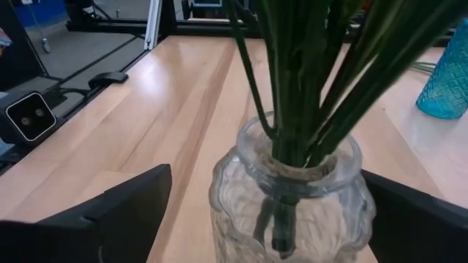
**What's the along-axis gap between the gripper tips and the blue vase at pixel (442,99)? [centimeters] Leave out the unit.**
20.5

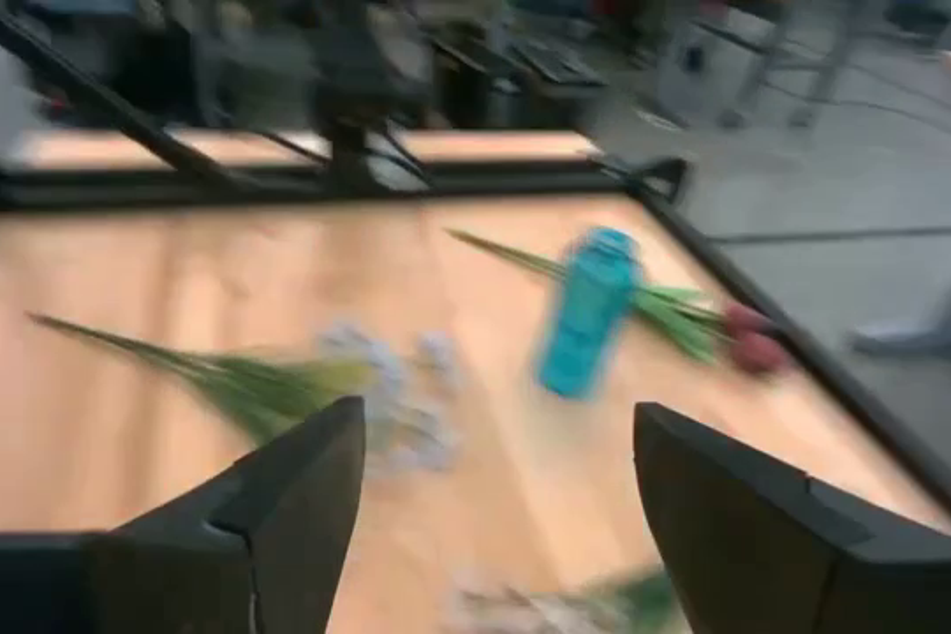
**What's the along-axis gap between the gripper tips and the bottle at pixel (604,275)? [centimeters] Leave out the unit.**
28.1

